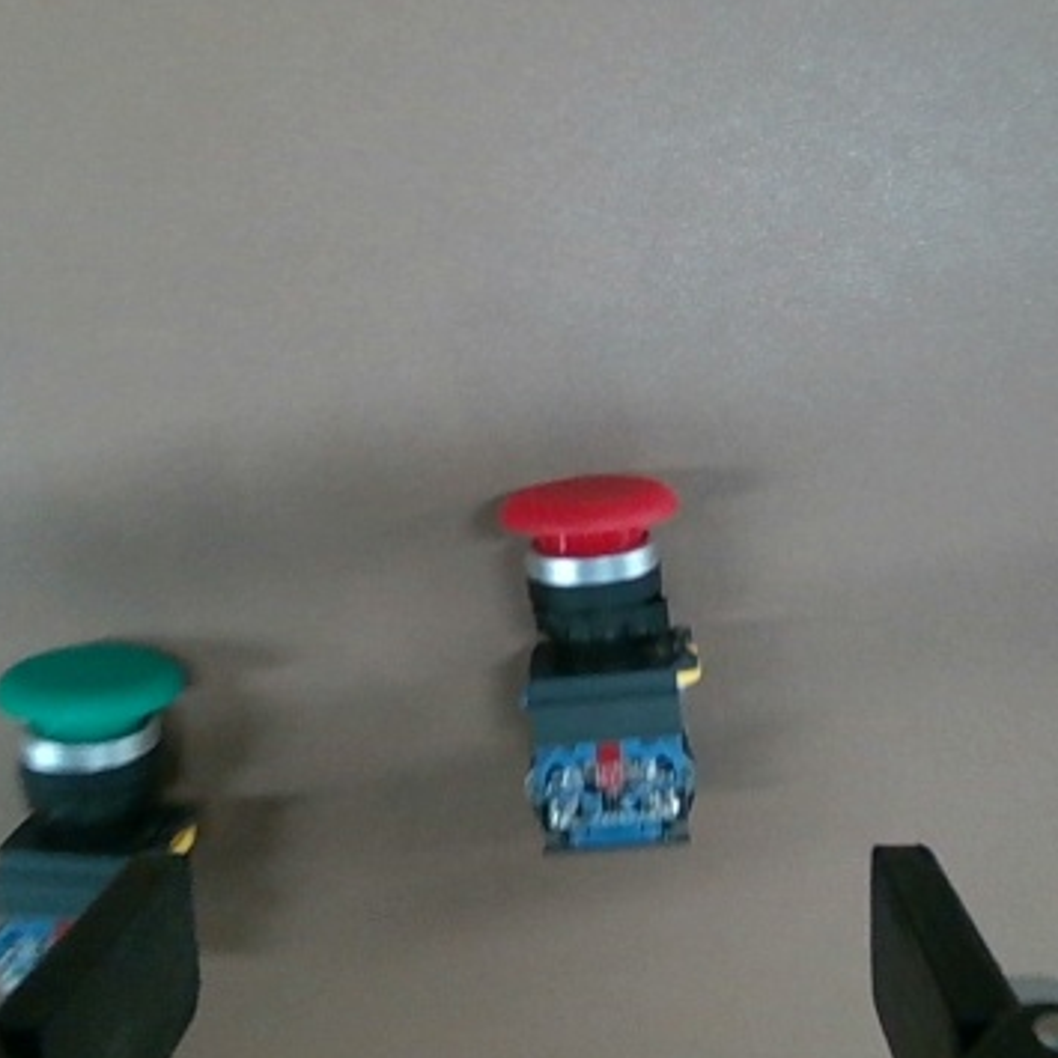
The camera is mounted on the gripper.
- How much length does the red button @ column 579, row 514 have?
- about 3.8 cm
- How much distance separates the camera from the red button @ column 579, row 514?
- about 25.3 cm
